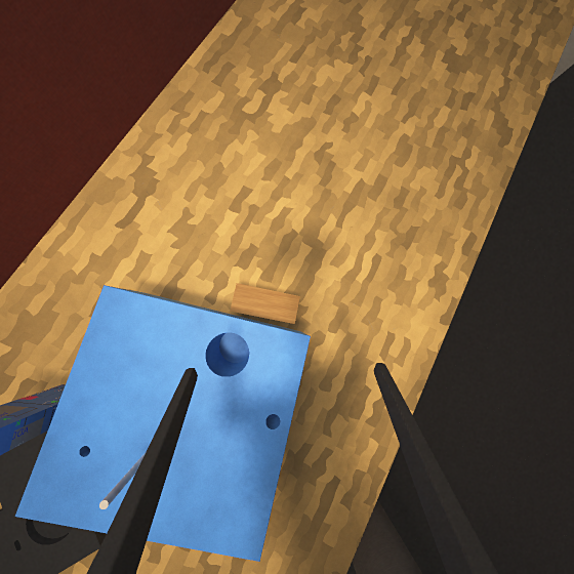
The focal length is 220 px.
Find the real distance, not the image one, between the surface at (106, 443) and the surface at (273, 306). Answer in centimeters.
Around 19.1 centimetres.
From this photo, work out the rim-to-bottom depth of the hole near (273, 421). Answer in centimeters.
Around 2.2 centimetres.
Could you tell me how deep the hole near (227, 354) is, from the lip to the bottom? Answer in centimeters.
Around 6.1 centimetres.
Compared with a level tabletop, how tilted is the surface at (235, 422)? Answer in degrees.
Around 0 deg.
